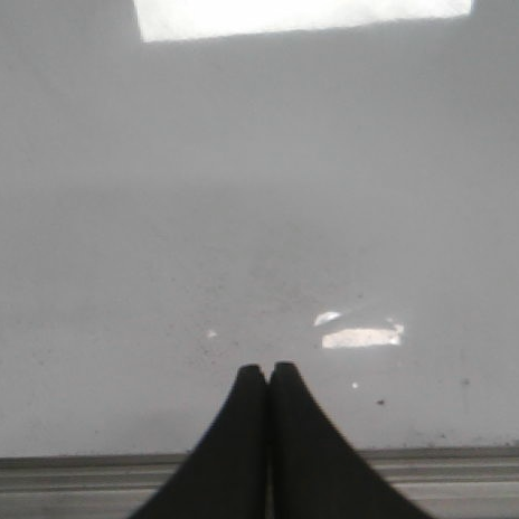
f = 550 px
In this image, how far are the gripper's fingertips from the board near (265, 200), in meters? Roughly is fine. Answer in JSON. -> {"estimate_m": 0.06}
